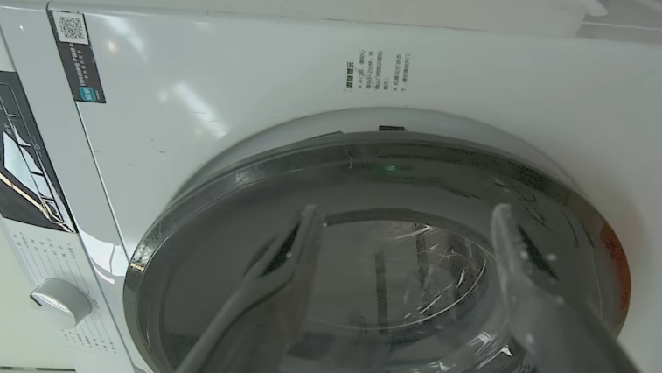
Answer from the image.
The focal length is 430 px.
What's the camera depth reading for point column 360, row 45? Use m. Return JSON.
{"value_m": 0.318}

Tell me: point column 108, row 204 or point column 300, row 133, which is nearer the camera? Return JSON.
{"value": "point column 300, row 133"}

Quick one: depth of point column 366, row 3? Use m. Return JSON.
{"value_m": 0.360}

